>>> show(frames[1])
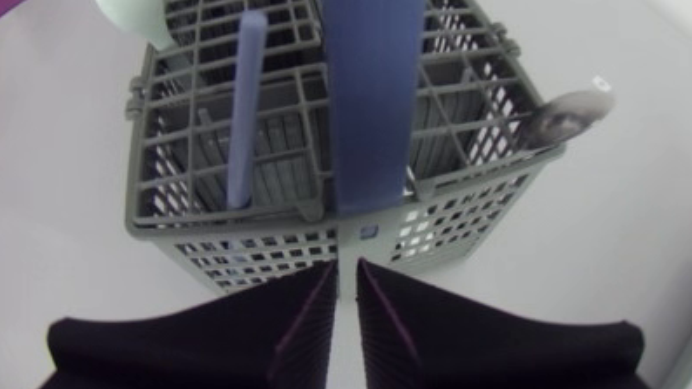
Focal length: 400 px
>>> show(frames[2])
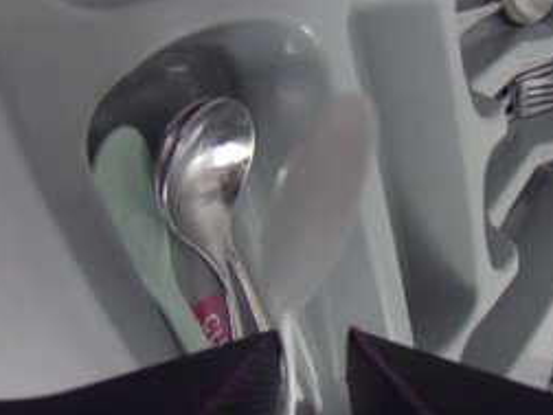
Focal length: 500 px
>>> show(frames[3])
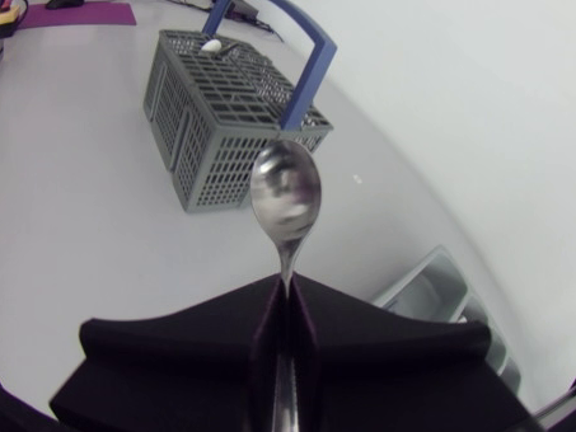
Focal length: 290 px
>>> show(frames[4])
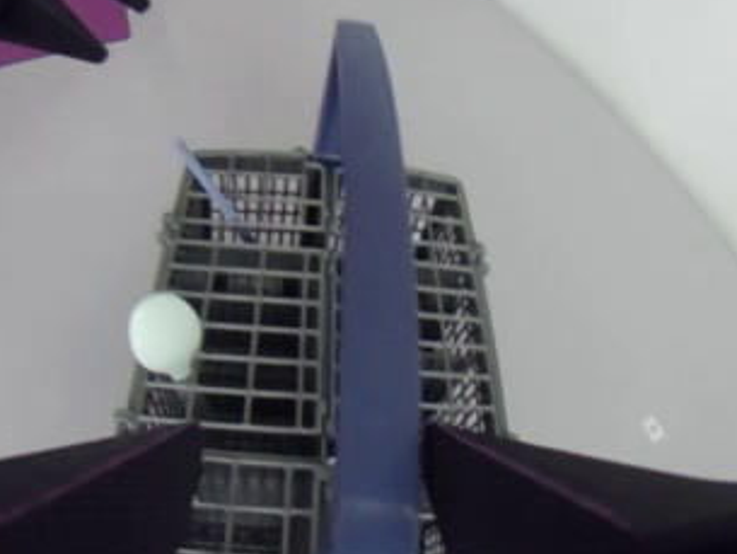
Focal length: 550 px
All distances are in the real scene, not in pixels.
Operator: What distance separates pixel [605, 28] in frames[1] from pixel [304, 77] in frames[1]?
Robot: Approximately 40.0 centimeters
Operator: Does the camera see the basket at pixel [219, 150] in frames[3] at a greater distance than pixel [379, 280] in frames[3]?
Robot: No
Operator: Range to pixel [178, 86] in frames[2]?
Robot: Approximately 12.4 centimeters
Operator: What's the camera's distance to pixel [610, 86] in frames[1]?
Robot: Approximately 30.4 centimeters
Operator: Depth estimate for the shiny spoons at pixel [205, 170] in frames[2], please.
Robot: Approximately 12.4 centimeters
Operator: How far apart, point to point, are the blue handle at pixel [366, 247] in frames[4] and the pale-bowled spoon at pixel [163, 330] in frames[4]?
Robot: Approximately 10.1 centimeters
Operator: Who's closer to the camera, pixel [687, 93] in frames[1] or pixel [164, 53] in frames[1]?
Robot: Pixel [164, 53] in frames[1]
